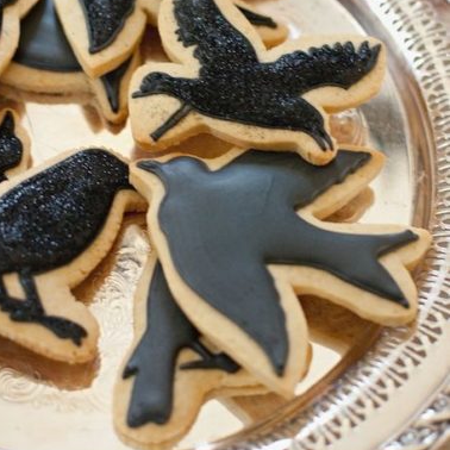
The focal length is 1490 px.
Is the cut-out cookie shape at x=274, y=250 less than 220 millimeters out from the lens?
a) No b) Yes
a)
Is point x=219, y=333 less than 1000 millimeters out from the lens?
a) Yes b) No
a)
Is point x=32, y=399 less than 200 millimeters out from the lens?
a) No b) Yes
a)
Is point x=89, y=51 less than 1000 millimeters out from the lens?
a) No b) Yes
b)
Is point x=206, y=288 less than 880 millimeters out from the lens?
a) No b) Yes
b)
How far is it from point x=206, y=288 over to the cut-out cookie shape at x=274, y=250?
26 millimeters
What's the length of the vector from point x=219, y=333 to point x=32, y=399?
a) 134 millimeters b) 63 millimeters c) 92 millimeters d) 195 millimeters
b)
